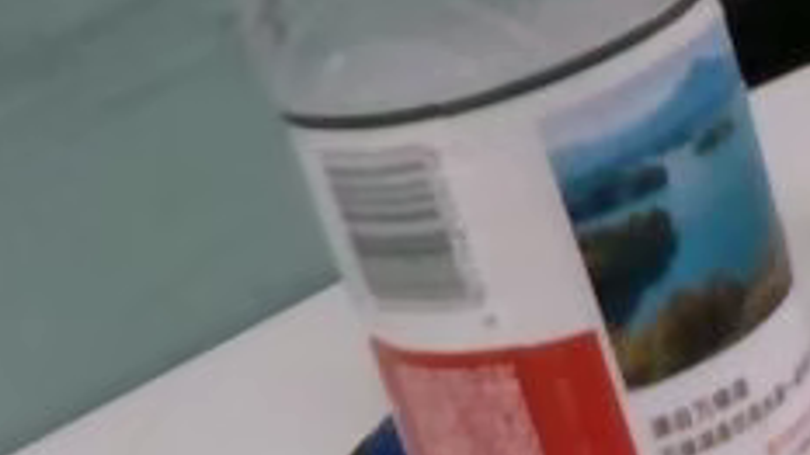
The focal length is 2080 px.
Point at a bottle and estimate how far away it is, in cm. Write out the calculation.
Position in the image: (484, 22)
Opposite edges: (297, 152), (713, 3)
Span in pixels = √((713 - 297)² + (152 - 3)²) = 442 px
True span ≈ 6.1 cm
Distance = focal length × true span / span in pixels = 2080 × 6.1 / 442 = 28.7 cm
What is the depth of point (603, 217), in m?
0.282
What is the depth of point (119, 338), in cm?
59.8
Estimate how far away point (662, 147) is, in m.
0.283
